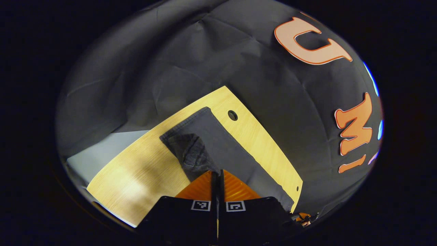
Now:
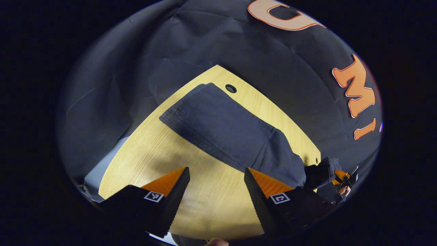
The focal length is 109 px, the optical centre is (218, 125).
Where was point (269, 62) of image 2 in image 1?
[276, 95]
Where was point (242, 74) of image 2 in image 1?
[246, 101]
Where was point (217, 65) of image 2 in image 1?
[225, 86]
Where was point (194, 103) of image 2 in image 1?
[195, 127]
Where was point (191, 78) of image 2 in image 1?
[197, 96]
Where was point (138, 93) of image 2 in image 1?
[140, 94]
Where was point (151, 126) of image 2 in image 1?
[150, 142]
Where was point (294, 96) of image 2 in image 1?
[290, 131]
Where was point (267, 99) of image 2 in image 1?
[264, 129]
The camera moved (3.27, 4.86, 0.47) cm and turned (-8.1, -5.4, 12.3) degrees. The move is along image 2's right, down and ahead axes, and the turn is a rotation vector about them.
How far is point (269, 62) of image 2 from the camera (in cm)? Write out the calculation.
Same point in image 1: (276, 95)
Lens distortion: too large to triangulate
Depth ≈ 36.9 cm
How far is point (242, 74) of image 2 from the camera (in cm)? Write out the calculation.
Same point in image 1: (246, 101)
Lens distortion: too large to triangulate
Depth ≈ 49.9 cm
